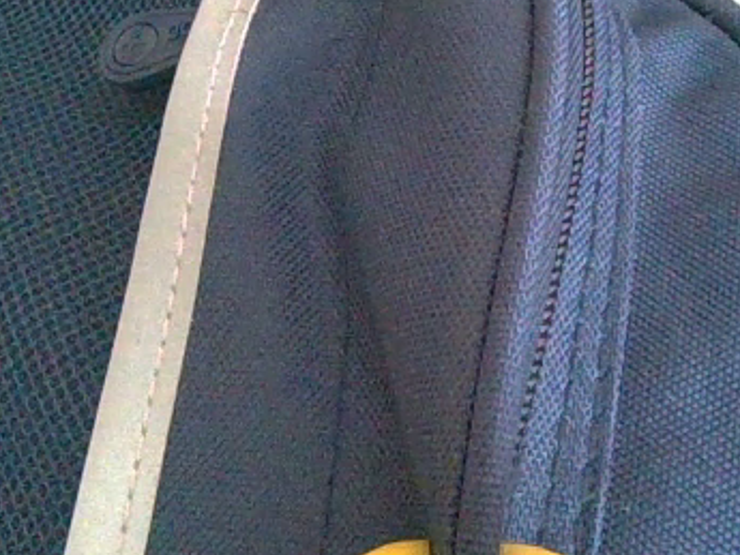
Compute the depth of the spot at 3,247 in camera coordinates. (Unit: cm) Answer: I'd say 12.7 centimeters.
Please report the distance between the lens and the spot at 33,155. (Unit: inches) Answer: Roughly 5.1 inches from the viewpoint.
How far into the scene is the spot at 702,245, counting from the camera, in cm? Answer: It's about 11.4 centimeters away.
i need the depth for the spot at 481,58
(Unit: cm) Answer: Approximately 10.2 centimeters.
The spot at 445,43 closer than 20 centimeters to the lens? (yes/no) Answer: yes
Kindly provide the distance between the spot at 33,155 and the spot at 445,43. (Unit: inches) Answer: The distance is about 2.6 inches.
